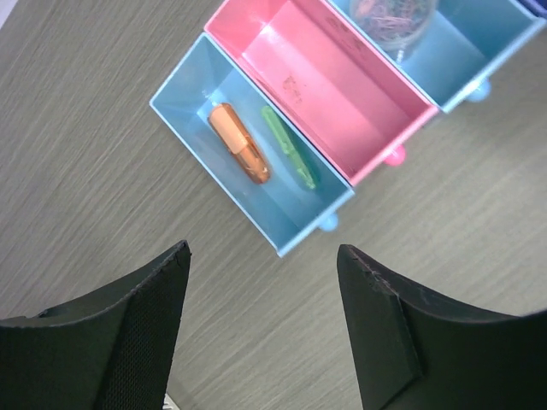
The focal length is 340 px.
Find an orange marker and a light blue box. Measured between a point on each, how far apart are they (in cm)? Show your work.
Orange marker: at (225, 121), depth ~ 31.5 cm
Light blue box: at (285, 209), depth ~ 32.4 cm
Difference in the image plane ~ 10.1 cm
Depth difference = 32.4 - 31.5 = 0.9 cm
Total distance = sqrt(difference in the image plane**2 + depth difference**2) = sqrt(10.1**2 + 0.9**2) = 10.1 cm
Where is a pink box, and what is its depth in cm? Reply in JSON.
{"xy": [327, 79], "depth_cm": 30.0}
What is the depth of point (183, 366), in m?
0.375
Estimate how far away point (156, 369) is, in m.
0.103
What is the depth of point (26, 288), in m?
0.426
